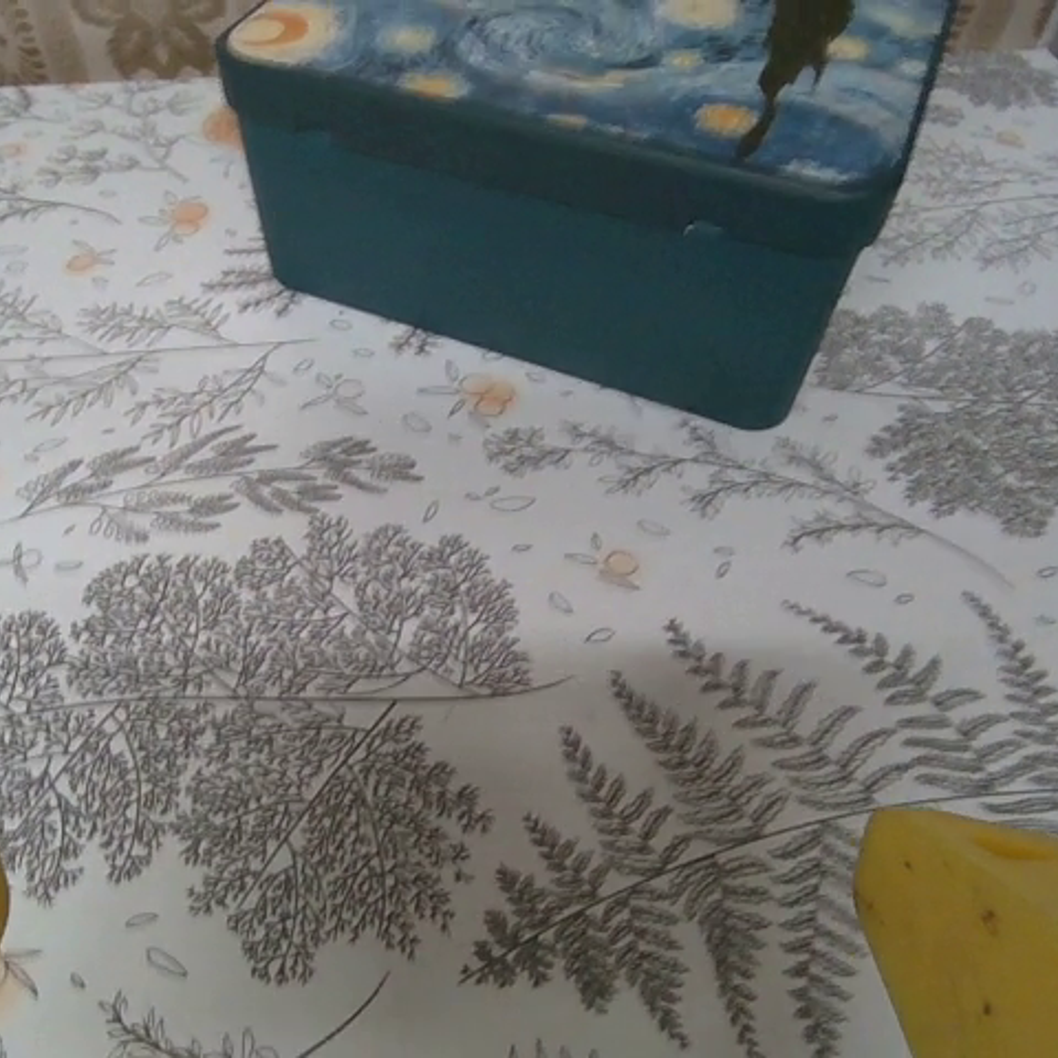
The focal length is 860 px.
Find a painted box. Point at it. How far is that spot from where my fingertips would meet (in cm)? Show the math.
Where the fingertips would meet: pixel (431, 856), depth ≈ 9.3 cm
Painted box: pixel (631, 197), depth ≈ 20.1 cm
Ahead = object depth - fingertip depth = 20.1 - 9.3 = 10.8 cm
Right of the fingertips ≈ 4.8 cm
Down from the fingertips ≈ -11.3 cm
Total distance = √(ahead² + right² + down²) = √(10.8² + 4.8² + (-11.3)²) = 16.4 cm
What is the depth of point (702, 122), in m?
0.194
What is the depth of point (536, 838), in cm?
17.2
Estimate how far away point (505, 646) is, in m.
0.199
